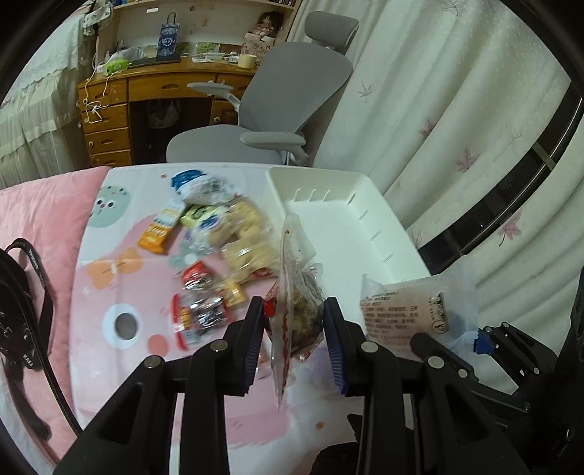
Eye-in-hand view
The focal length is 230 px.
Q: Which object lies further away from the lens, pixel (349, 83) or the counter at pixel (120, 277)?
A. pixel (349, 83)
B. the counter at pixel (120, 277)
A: A.
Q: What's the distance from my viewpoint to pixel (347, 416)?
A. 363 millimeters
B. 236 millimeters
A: B.
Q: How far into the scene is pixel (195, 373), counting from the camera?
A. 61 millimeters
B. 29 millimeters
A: A.
